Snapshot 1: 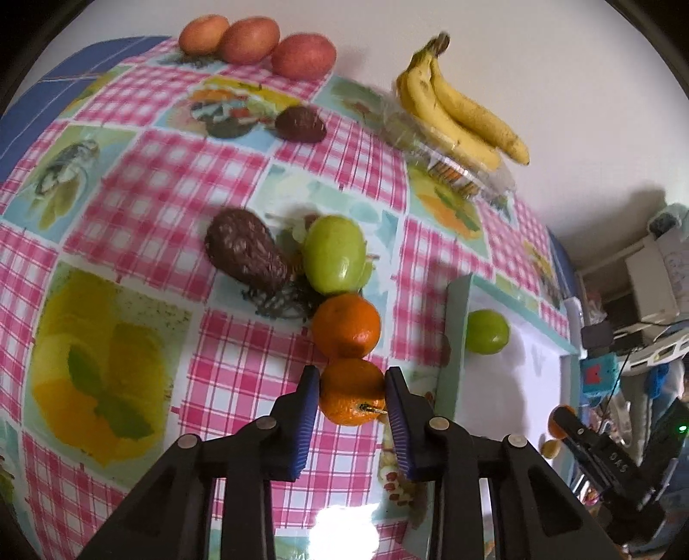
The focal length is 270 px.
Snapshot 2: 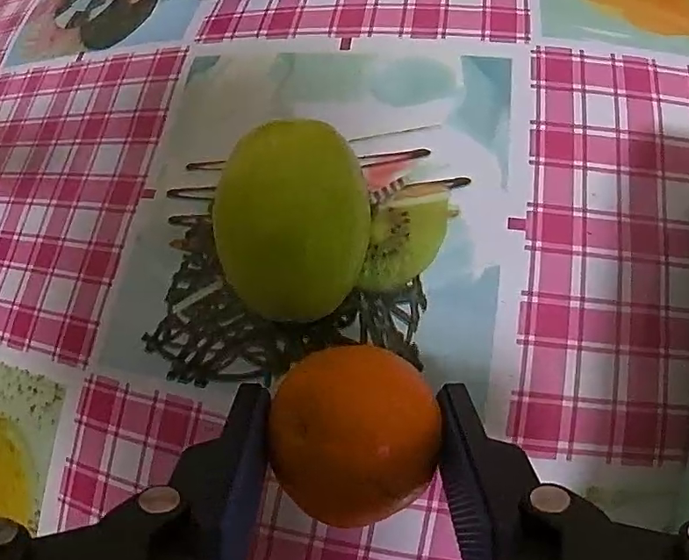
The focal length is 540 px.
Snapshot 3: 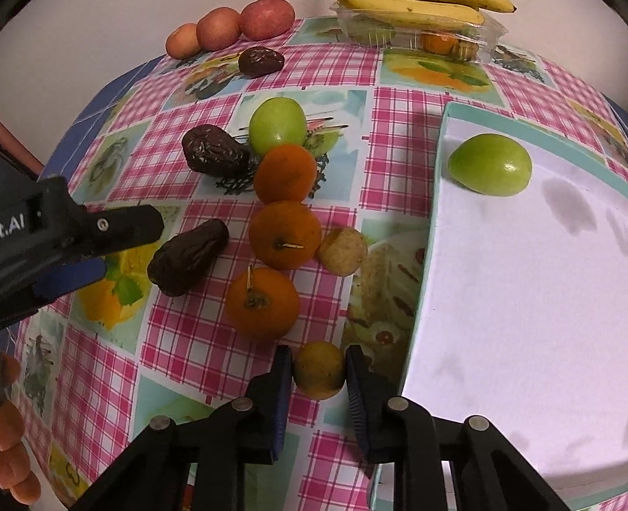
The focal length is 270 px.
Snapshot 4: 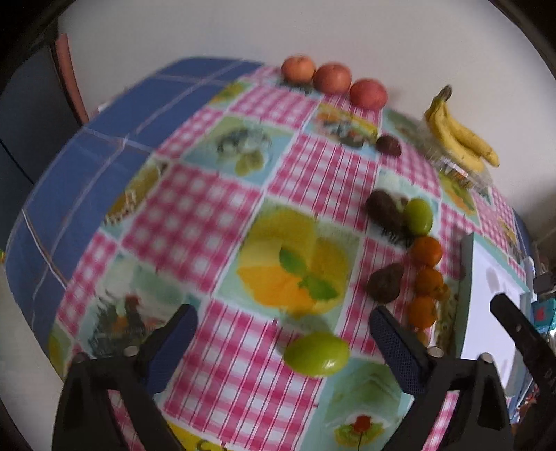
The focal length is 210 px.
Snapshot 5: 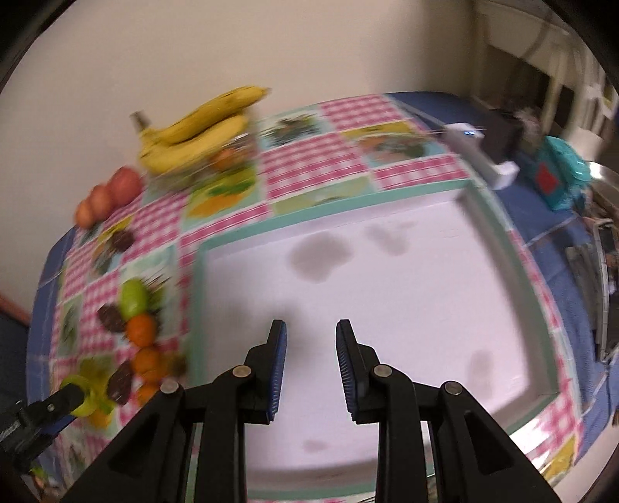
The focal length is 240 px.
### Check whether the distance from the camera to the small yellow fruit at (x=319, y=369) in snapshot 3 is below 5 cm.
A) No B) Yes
A

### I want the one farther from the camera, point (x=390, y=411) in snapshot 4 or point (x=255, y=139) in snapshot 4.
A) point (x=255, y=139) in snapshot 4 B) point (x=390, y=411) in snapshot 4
A

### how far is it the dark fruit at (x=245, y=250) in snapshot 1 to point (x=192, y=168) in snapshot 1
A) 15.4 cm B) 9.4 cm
B

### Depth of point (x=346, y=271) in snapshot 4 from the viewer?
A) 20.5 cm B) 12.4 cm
A

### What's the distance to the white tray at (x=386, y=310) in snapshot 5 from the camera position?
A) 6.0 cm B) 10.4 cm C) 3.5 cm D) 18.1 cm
D

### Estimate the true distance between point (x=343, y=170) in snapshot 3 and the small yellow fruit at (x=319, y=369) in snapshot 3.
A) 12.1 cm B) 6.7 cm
A

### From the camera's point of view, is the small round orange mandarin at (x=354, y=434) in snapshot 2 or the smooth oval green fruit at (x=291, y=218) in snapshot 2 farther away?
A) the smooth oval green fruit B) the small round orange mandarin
A

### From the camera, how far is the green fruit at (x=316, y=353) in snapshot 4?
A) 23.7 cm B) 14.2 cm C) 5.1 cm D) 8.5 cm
B

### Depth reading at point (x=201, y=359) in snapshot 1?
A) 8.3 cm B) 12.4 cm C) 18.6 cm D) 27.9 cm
B

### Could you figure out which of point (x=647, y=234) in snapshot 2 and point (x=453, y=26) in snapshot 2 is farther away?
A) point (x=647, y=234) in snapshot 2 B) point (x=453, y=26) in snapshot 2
B

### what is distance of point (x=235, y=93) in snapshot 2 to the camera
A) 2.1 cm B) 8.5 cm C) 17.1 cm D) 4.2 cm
C

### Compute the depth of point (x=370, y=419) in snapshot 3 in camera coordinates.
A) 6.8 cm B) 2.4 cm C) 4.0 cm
A

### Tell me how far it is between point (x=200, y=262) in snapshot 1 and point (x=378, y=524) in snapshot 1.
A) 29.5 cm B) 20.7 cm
B

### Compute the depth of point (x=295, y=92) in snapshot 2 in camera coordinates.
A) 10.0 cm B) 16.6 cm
B

